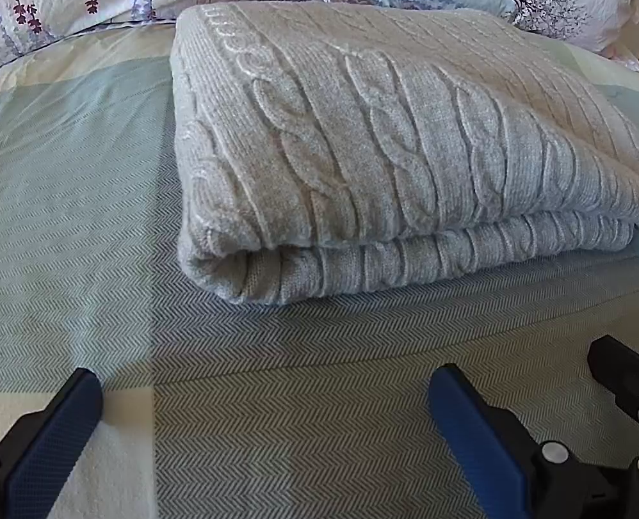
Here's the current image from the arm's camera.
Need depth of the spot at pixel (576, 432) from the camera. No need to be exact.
4 inches
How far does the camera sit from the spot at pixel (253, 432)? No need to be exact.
4 inches
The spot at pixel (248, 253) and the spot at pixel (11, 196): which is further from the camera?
the spot at pixel (11, 196)
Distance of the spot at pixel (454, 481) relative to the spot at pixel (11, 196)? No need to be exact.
8 inches
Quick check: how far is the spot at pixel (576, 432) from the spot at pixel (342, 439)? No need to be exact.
3 inches
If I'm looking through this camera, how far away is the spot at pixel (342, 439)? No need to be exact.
4 inches
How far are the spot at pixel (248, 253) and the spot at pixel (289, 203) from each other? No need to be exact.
1 inch
